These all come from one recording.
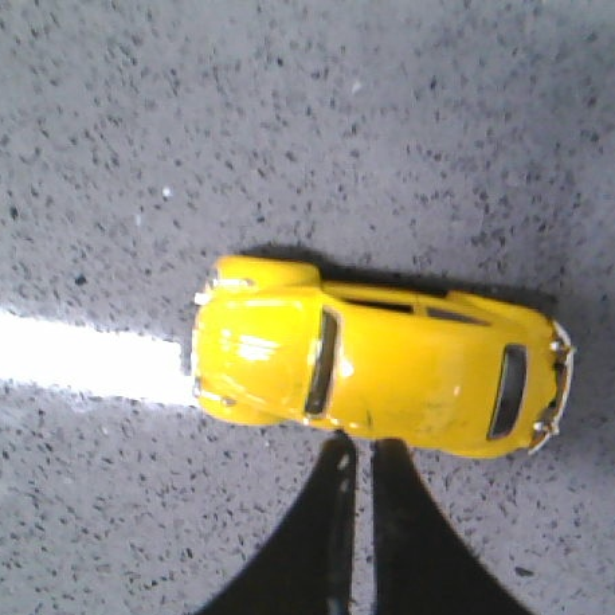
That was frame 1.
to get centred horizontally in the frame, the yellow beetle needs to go left.
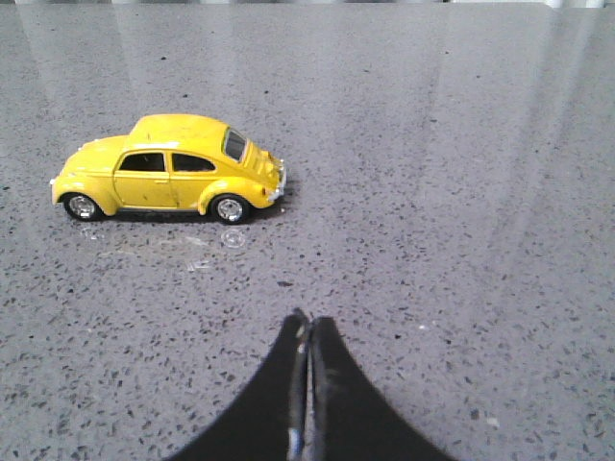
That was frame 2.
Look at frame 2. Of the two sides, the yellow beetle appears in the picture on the left.
